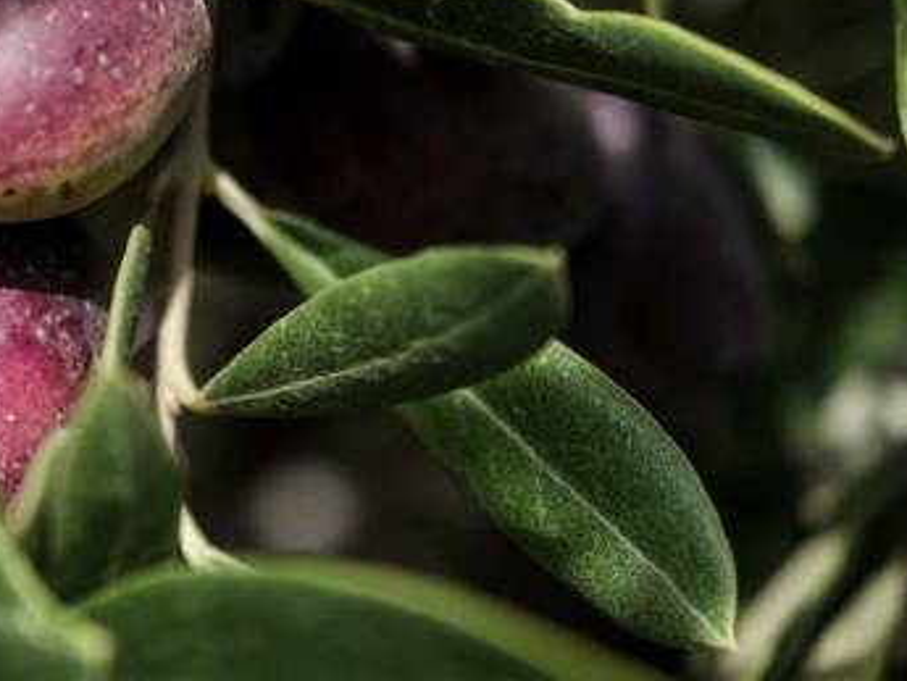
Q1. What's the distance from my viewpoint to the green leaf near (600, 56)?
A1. 20.6 centimeters.

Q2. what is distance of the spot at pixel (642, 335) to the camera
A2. 27.6 centimeters.

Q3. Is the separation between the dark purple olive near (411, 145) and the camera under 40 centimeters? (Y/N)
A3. Y.

